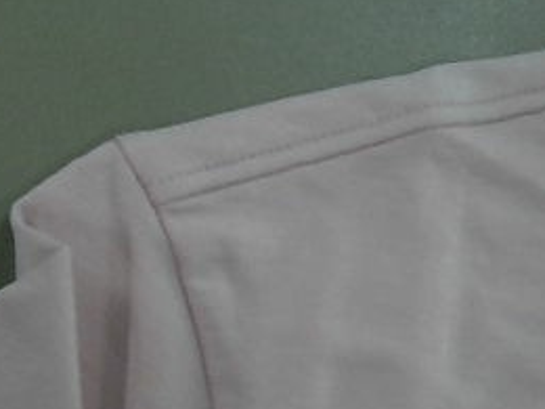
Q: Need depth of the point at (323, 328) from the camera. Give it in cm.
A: 19.7
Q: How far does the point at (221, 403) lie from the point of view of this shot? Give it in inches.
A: 7.4
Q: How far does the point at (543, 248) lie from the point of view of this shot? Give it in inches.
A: 8.4
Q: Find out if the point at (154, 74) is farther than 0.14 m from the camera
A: yes
